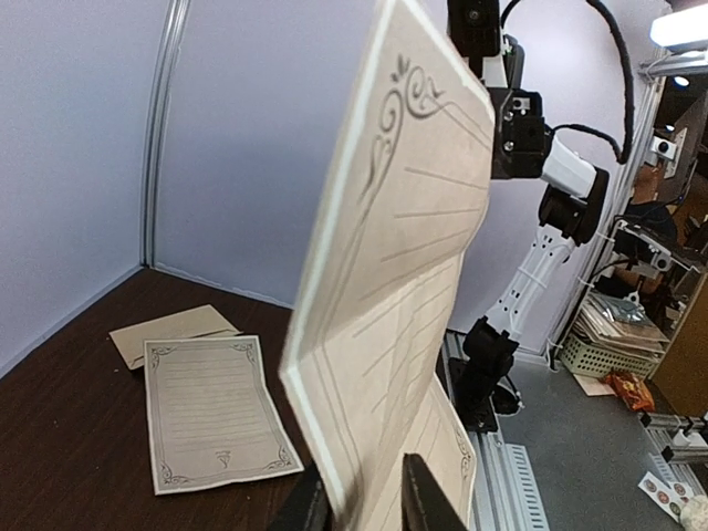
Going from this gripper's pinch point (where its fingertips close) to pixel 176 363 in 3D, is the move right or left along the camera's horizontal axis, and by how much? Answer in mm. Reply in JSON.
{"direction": "left", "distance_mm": 279}

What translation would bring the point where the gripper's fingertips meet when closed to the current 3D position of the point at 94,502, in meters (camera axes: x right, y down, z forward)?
(-0.302, 0.199, 0.195)

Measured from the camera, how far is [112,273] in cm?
68.6

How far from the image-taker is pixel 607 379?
0.761m

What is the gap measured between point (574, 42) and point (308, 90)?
0.553 m

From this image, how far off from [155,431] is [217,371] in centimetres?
14.1

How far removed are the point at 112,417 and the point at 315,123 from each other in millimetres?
618

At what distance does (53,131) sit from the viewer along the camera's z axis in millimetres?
418

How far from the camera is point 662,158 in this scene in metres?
0.609

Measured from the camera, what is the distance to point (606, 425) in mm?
627

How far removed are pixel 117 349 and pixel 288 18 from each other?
27.04 inches

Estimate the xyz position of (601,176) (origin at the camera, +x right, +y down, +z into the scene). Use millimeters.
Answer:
(359, -152, 472)

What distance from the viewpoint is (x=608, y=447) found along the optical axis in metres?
0.564

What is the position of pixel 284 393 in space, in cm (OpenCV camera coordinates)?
(-12.2, 18.0, 55.0)

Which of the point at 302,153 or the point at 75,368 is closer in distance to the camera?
the point at 75,368

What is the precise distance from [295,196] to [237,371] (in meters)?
0.375

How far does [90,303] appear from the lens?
597 millimetres

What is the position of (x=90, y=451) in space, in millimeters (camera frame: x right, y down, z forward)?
(-339, 217, 341)

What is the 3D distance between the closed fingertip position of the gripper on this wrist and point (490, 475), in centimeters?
48.9

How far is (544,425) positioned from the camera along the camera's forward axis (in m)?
0.602

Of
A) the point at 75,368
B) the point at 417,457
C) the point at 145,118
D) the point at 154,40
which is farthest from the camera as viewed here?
the point at 145,118

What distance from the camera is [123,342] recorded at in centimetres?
53.3

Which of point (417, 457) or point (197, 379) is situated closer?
point (417, 457)

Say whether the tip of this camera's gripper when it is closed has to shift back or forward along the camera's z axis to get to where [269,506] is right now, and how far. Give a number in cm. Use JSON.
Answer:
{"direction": "forward", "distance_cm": 27.5}

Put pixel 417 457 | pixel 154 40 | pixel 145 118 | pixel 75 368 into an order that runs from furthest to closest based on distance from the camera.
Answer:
pixel 145 118
pixel 154 40
pixel 75 368
pixel 417 457

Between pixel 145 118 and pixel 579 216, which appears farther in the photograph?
pixel 145 118

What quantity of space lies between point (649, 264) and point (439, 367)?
0.598 metres
